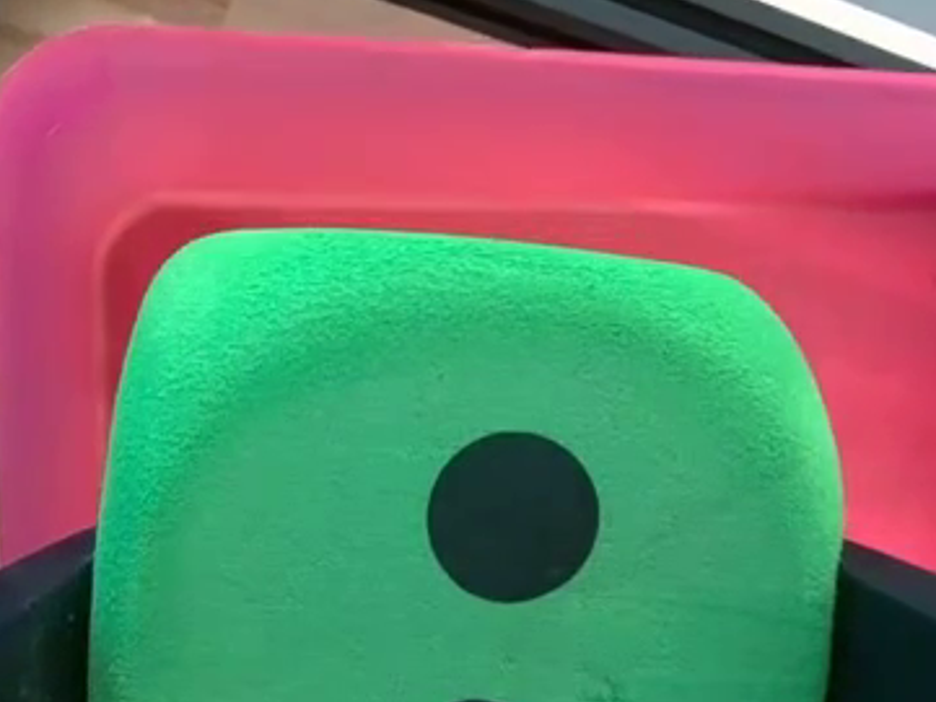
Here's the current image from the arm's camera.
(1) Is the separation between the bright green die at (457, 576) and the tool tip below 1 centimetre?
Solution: no
